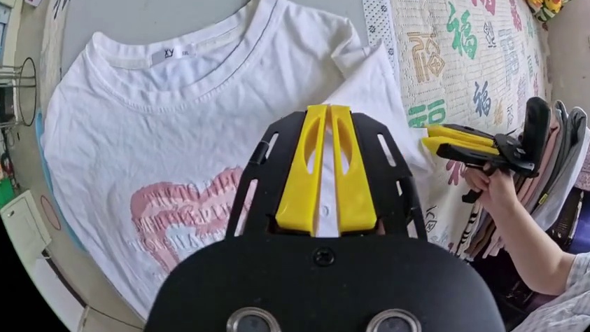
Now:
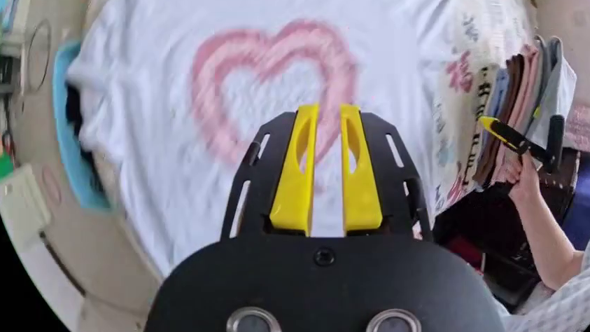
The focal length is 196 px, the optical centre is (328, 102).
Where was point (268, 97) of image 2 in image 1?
hidden
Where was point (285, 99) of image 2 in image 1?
hidden
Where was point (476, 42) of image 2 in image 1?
[488, 113]
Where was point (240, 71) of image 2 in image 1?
[182, 224]
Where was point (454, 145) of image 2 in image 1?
[446, 233]
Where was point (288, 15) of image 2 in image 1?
[222, 160]
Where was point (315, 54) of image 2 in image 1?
hidden
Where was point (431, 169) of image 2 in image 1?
hidden
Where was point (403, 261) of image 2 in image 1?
on the gripper
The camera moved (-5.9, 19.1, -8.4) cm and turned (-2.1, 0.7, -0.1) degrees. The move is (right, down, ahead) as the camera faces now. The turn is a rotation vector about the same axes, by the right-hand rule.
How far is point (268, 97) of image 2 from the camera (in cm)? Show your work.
In image 1: hidden, so can't triangulate
Depth by eye ≈ 28.0 cm
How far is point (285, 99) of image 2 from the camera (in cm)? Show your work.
In image 1: hidden, so can't triangulate
Depth by eye ≈ 28.9 cm
